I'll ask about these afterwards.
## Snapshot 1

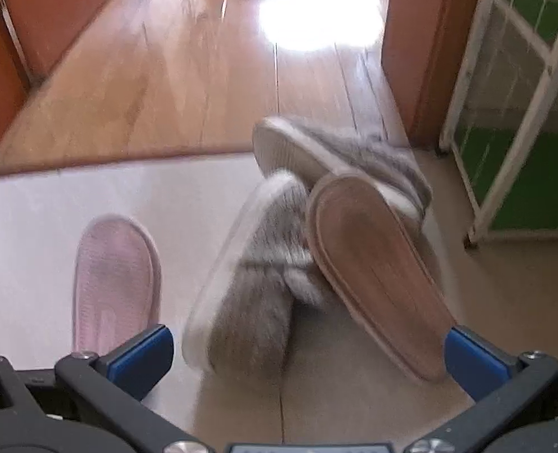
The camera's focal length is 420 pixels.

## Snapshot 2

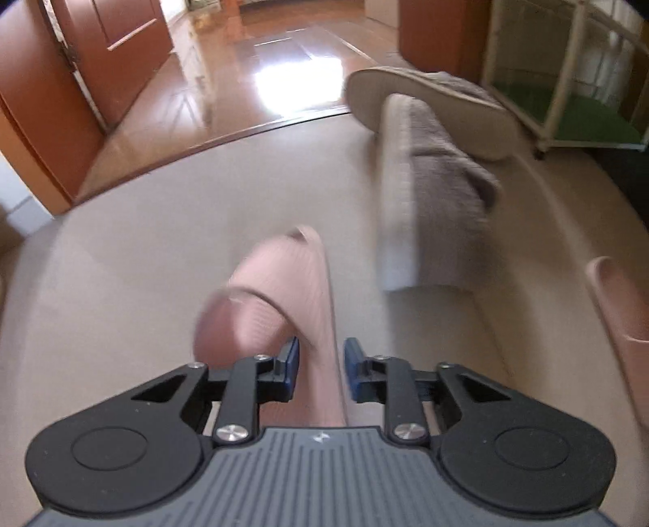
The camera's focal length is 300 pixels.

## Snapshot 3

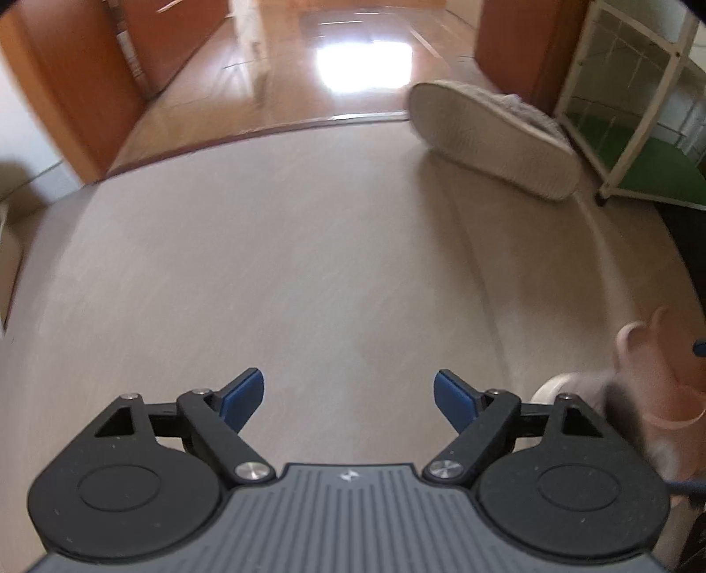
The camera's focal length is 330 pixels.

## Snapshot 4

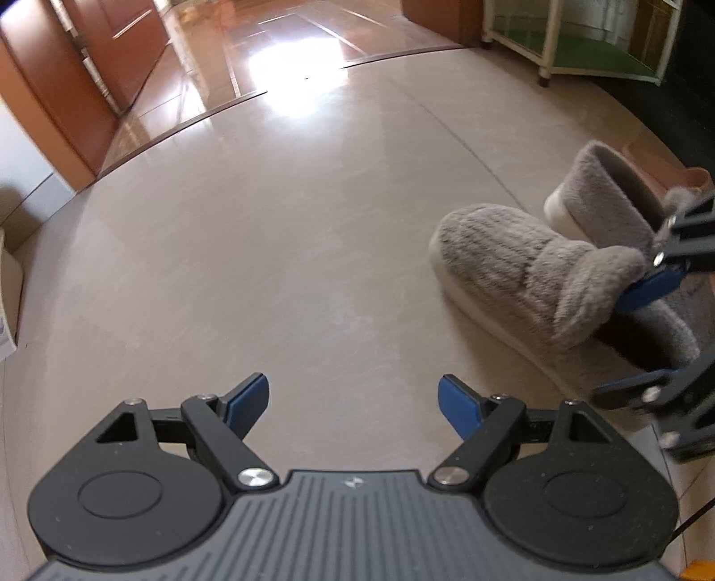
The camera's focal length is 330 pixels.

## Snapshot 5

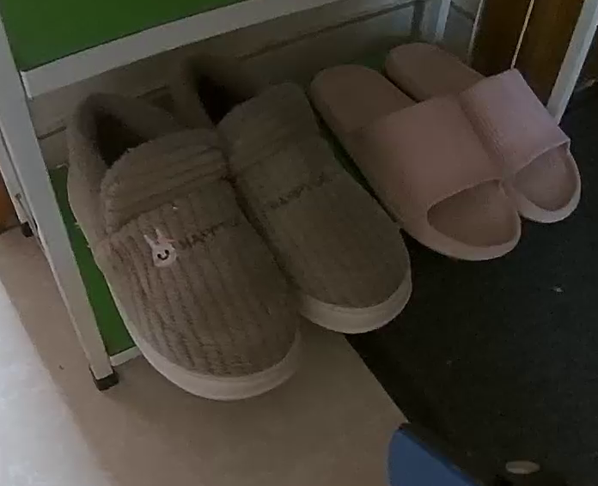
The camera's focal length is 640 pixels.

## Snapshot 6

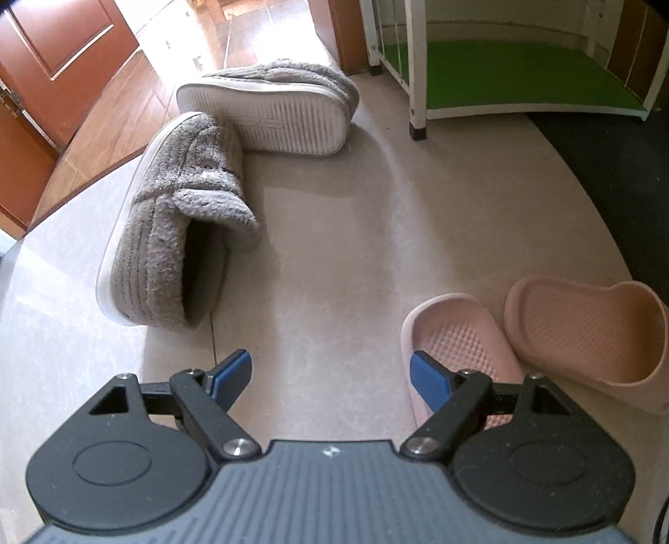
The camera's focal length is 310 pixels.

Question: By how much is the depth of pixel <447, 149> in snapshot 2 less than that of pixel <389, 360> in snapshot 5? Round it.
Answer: 0.26 m

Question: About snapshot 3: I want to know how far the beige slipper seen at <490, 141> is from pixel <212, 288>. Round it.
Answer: 0.36 m

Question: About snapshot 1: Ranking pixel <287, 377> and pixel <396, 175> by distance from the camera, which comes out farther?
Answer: Pixel <396, 175>

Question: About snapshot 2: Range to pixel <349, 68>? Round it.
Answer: 0.55 m

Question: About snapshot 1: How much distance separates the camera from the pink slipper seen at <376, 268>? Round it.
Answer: 0.48 m

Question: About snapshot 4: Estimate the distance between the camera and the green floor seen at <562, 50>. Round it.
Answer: 0.37 m

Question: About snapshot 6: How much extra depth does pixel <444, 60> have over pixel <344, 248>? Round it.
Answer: 0.05 m

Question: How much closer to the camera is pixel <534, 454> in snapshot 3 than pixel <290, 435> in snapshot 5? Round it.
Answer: 0.40 m

